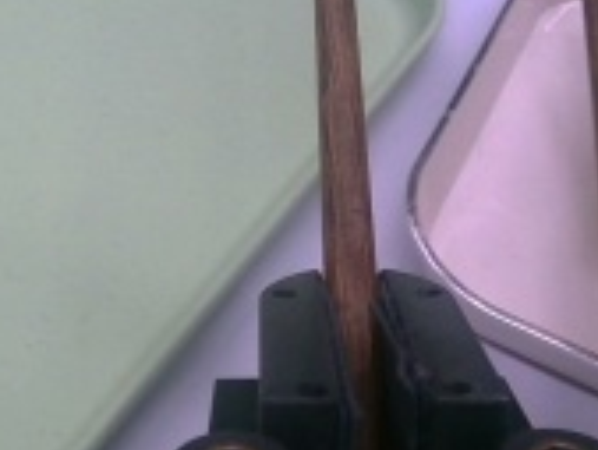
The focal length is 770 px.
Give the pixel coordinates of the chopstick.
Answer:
(341, 129)

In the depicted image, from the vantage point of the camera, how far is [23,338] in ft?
0.518

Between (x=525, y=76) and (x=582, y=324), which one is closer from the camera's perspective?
(x=582, y=324)

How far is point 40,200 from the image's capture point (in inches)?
7.07

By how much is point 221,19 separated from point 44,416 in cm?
12.6

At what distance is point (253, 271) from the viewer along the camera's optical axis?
0.177 metres

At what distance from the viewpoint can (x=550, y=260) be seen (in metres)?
0.186

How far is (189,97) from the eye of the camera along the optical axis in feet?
0.672

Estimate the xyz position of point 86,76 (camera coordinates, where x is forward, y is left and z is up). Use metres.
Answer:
(0.205, 0.056, 0.039)

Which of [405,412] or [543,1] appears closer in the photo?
[405,412]

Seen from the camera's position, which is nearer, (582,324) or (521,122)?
(582,324)

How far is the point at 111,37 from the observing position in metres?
0.215

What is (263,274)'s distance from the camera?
0.177m

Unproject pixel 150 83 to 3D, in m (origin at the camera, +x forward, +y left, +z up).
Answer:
(0.206, 0.039, 0.037)

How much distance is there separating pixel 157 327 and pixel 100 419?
25mm

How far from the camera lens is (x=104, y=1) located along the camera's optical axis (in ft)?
0.732

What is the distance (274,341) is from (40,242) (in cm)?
10.5

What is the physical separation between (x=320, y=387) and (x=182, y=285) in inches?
3.88
